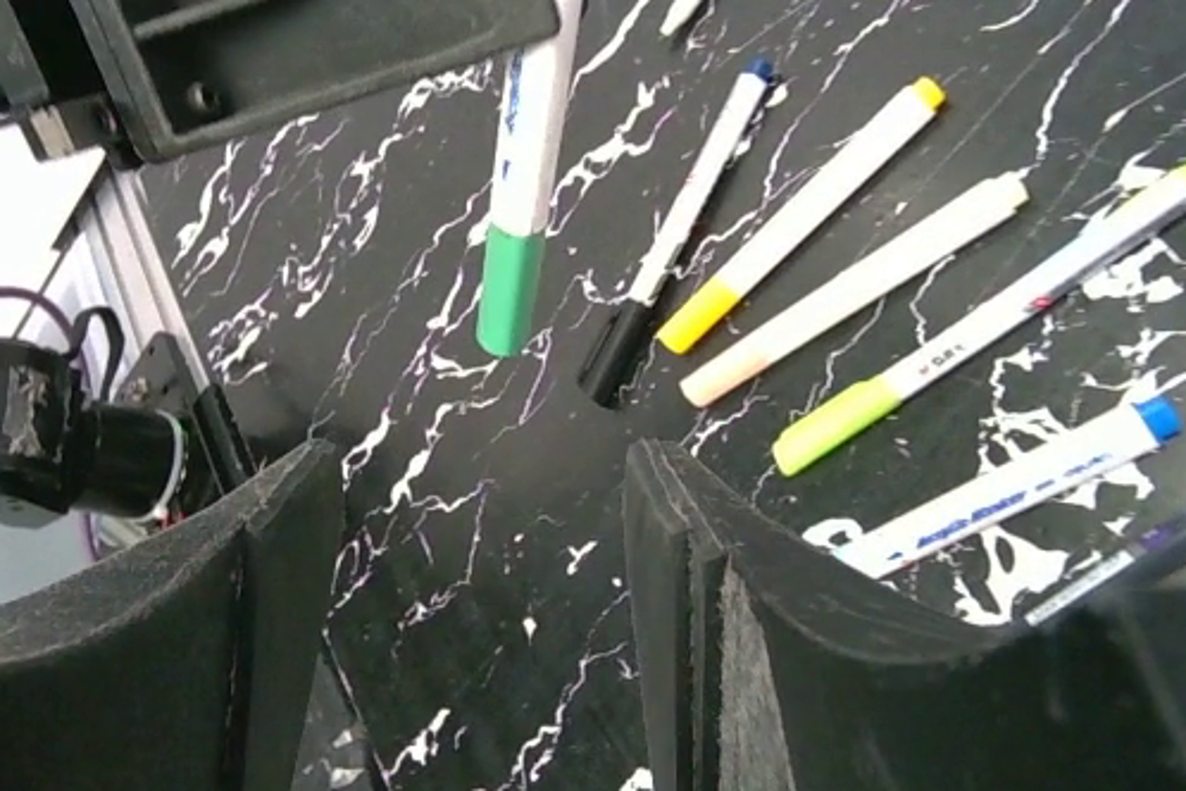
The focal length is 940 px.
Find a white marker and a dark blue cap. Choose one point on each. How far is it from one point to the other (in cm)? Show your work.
White marker: pixel (994, 198), depth ≈ 27.3 cm
Dark blue cap: pixel (1158, 413), depth ≈ 23.3 cm
Difference in the image plane ≈ 6.4 cm
Depth difference = 27.3 − 23.3 = 4.0 cm
Straight-line distance = √(difference in the image plane² + depth difference²) = √(6.4² + 4.0²) = 7.5 cm
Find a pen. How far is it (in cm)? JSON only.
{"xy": [868, 401], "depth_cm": 28.2}
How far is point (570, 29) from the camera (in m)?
0.178
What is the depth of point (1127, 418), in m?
0.236
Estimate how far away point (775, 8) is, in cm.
35.4
